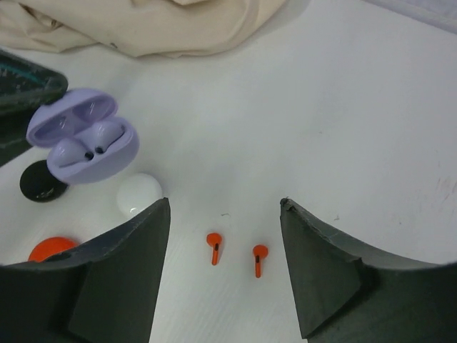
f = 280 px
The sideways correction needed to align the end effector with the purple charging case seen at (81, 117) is 8 cm to the left.
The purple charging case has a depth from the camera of 15 cm.
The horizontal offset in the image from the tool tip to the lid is 9 cm to the left.
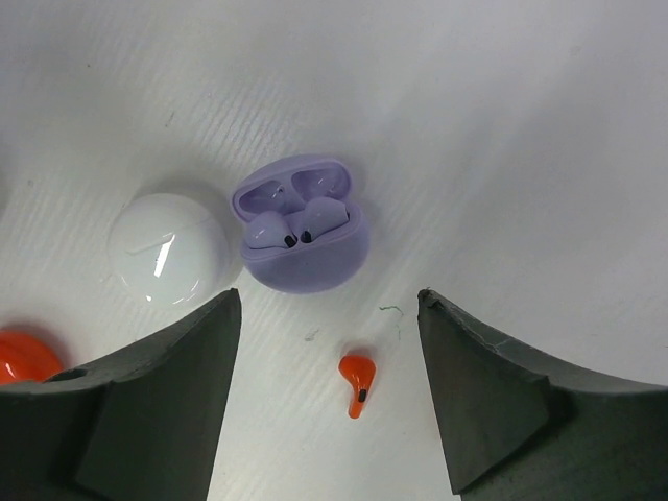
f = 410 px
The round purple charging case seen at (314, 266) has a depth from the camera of 15 cm.
